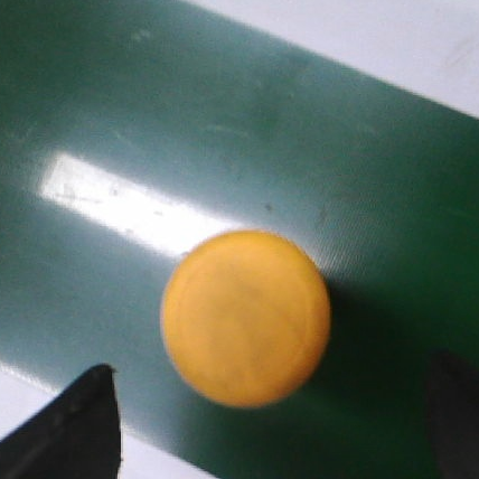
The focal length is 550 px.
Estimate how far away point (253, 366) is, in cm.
11.9
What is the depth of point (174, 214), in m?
0.194
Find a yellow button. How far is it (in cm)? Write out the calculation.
Pixel: (245, 300)
Opposite edges: (245, 231), (245, 406)
Size in the image = 406 - 231 = 175 px
Actual size: about 3.9 cm
Depth = focal length * actual size / size in the image = 550 * 3.9 / 175 = 12.3 cm
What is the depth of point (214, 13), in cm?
19.9
